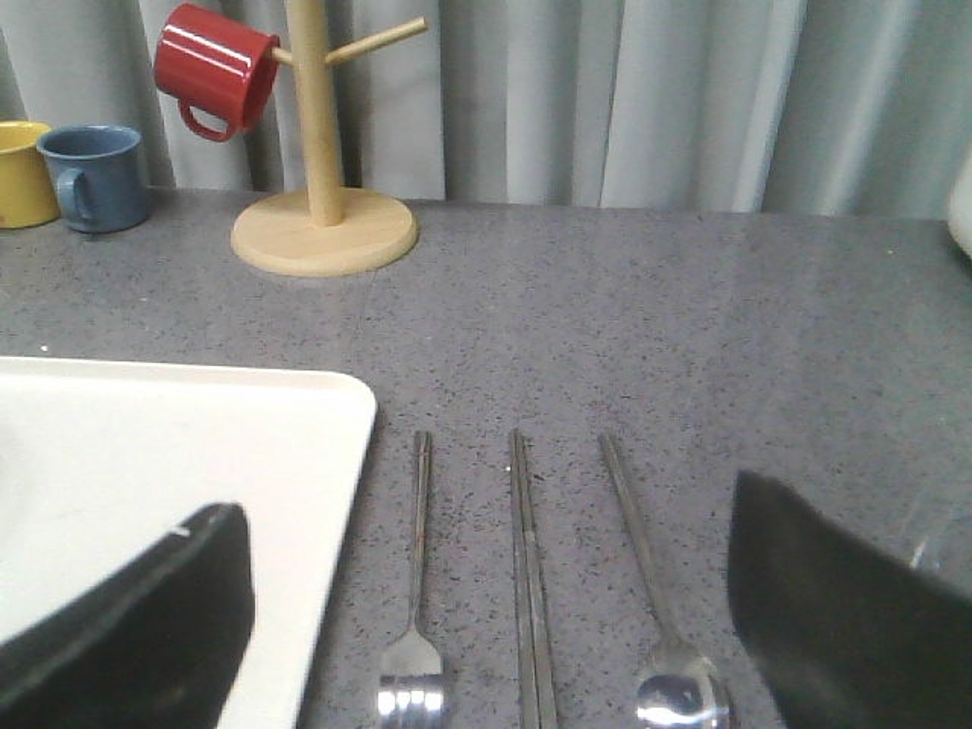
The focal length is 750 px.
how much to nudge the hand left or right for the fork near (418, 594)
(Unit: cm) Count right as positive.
-3.2

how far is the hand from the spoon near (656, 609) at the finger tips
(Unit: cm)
23.8

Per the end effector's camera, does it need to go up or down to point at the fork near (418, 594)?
down

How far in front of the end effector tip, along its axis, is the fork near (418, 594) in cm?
17.1

